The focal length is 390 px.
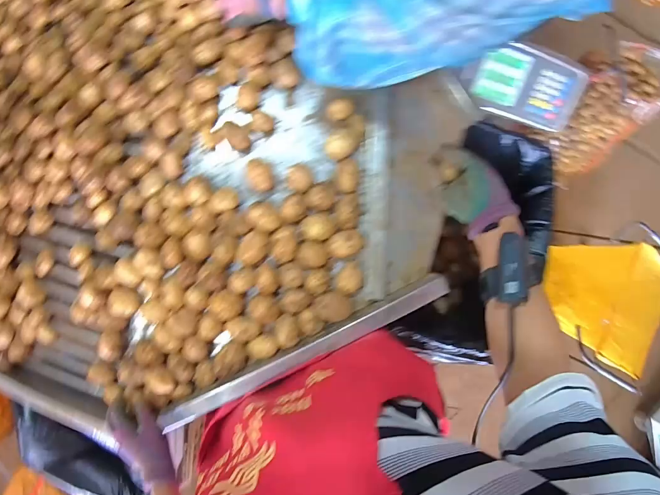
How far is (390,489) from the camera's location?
18.8cm

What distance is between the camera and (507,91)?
1.995ft

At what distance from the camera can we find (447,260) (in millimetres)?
880

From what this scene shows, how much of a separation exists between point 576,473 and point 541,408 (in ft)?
0.315

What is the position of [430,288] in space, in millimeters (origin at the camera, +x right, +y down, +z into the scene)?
(140, 58, 533)

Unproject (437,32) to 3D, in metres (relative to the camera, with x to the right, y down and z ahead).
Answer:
(0.088, -0.189, 0.292)

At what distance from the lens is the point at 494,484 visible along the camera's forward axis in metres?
0.184

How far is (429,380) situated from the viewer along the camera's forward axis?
0.479m

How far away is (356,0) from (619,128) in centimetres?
93.1

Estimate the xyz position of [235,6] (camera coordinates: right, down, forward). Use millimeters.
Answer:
(-135, -324, 442)

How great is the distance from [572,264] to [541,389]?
0.821 meters

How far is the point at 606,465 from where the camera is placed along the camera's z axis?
161 mm

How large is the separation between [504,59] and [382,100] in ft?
0.786

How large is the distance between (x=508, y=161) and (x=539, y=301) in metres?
0.450

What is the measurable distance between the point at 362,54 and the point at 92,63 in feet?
1.361

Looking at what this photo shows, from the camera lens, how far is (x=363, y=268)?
1.811 feet

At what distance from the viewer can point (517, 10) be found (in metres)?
0.239

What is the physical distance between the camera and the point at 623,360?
0.716m
